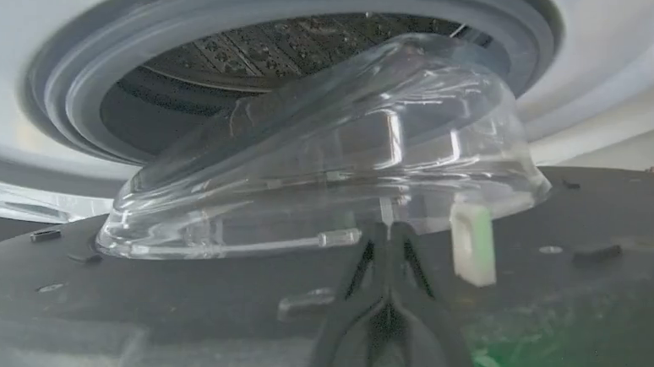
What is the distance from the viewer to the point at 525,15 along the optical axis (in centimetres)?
17.7

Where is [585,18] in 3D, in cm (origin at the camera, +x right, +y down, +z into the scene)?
(12.1, -7.8, 18.5)

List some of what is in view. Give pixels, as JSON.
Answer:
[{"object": "bulging clear glass bowl", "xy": [329, 156]}]

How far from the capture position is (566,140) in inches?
16.82

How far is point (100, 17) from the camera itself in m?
0.15

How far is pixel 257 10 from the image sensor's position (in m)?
0.15

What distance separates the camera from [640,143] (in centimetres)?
45.1

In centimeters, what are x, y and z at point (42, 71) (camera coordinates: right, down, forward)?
(-11.2, -4.4, 17.9)

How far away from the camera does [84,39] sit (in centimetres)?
16.0

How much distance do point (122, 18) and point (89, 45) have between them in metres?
0.02

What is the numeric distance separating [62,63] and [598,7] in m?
0.23

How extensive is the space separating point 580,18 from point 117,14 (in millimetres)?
190

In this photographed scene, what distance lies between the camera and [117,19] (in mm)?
151

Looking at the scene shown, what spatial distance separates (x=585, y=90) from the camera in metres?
0.28
